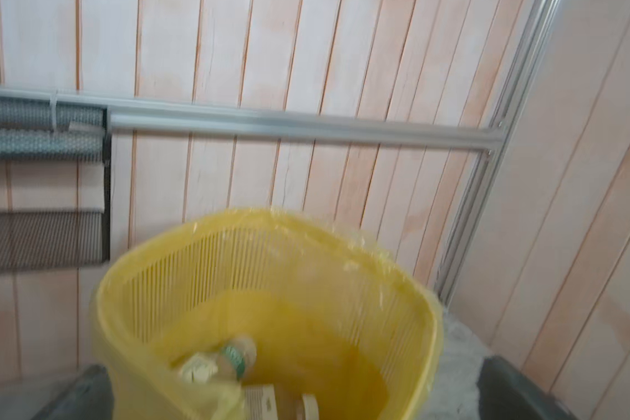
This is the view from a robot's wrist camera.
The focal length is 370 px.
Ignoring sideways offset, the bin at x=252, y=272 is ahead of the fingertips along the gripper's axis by 29.3 centimeters.
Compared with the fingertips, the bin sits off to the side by 4.8 centimeters left.
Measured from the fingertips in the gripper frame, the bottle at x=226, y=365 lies 7.5 centimeters left, 29.6 centimeters down and 22.8 centimeters forward.
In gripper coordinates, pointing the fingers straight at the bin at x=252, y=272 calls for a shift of 4.8 centimeters left and 22.5 centimeters down.
